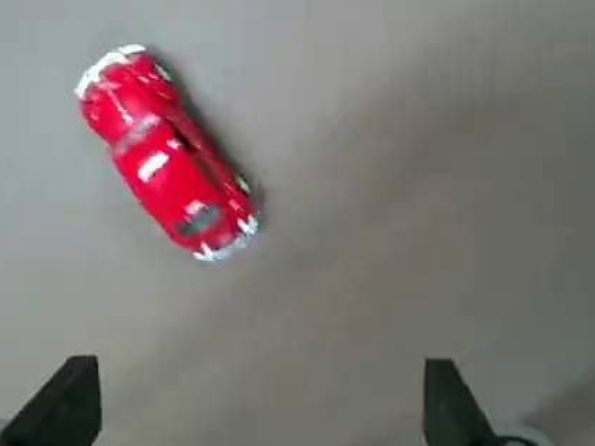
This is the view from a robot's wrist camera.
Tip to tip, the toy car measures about 11.4 centimetres.
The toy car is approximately 4.4 centimetres in width.
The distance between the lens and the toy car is 26.1 centimetres.
